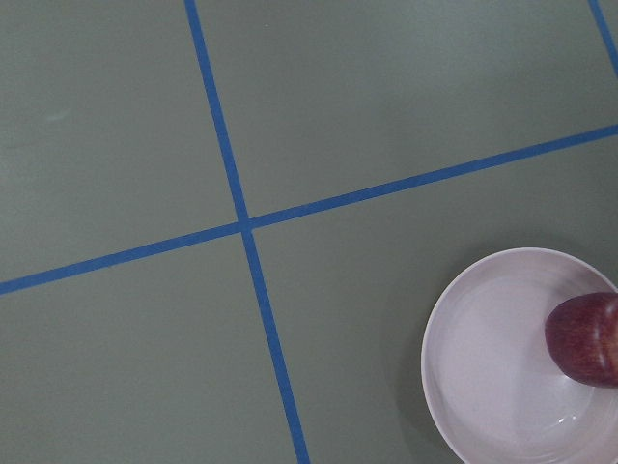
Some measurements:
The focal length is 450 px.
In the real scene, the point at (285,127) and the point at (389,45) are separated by 133 mm, point to point.
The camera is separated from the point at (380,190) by 418 mm.
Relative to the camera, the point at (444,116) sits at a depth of 433 mm.
